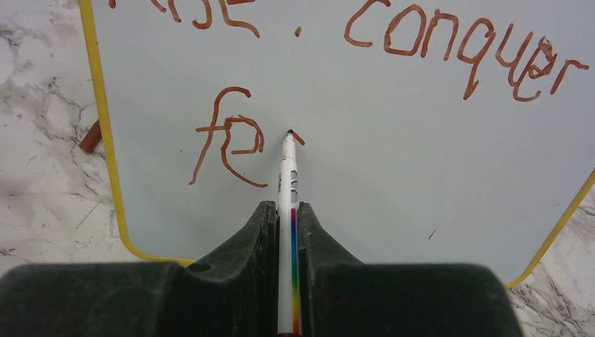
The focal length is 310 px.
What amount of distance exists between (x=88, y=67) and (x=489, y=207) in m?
0.427

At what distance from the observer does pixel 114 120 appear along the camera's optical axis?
7.59 inches

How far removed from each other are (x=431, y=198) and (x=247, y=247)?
0.180 metres

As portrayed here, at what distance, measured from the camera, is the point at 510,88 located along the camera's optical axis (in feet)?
0.621

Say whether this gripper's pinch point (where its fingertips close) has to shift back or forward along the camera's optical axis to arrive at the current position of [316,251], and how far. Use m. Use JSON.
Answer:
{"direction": "back", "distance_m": 0.062}

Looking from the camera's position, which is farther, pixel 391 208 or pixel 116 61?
pixel 391 208

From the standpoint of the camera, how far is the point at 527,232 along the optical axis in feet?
0.816

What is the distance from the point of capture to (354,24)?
6.67 inches

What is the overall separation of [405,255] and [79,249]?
0.285 m

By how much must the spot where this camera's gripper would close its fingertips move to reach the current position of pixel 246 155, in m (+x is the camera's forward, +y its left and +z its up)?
(0.058, 0.031, 0.029)

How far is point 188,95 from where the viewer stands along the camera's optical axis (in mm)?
186

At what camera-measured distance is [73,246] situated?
0.269 m

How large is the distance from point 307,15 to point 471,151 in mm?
143

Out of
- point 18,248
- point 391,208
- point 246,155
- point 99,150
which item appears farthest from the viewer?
point 99,150

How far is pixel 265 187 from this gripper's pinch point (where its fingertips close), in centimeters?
7.4

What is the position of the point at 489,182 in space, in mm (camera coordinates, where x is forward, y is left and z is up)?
(224, -140, -9)

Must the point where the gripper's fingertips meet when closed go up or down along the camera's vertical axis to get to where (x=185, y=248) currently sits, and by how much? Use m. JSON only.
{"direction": "down", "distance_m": 0.044}

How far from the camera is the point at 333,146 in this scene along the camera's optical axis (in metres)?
0.206

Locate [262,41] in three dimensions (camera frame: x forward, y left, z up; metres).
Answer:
(0.172, 0.021, 0.073)

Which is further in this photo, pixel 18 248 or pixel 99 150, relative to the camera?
pixel 99 150

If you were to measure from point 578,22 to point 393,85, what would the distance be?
107mm

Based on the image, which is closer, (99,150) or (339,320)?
(339,320)

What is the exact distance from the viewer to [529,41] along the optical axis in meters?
0.176

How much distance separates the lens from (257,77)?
0.598 feet

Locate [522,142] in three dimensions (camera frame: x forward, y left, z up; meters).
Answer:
(0.208, -0.154, 0.019)

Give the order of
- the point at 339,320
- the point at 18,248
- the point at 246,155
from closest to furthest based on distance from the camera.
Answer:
1. the point at 339,320
2. the point at 246,155
3. the point at 18,248

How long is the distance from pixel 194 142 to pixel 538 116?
0.228 m
